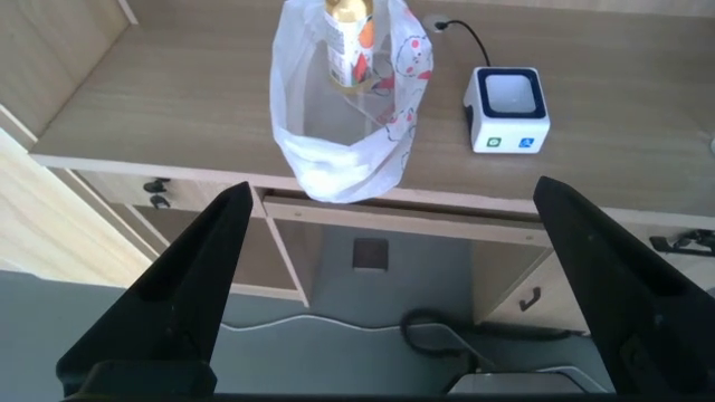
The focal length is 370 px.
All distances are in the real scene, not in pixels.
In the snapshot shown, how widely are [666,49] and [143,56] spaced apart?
36.80 inches

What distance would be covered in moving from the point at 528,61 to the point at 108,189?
0.74 m

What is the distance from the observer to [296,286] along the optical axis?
40.27 inches

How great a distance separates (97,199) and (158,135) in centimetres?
23.7

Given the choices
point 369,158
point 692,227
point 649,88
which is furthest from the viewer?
point 649,88

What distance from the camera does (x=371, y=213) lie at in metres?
0.57

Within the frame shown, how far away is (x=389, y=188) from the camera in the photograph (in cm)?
45.5

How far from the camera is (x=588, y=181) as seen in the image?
495mm

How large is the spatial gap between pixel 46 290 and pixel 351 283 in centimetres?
100.3

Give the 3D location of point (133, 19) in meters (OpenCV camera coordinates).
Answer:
(-0.419, -0.352, 0.676)

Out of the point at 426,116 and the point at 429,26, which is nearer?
the point at 426,116

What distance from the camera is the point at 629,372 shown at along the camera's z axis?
0.279 feet

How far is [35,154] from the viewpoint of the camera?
519mm

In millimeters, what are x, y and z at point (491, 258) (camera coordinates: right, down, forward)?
(356, 137, 973)

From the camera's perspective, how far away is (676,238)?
0.53m

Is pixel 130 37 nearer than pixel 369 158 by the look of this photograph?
No

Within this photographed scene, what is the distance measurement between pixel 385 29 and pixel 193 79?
326mm

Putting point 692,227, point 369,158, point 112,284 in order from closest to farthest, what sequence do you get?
point 369,158
point 692,227
point 112,284

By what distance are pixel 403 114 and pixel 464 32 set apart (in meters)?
0.35

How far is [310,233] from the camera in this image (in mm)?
1017

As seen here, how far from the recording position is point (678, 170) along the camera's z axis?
508 mm

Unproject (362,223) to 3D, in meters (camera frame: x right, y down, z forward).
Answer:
(0.009, 0.027, 0.602)
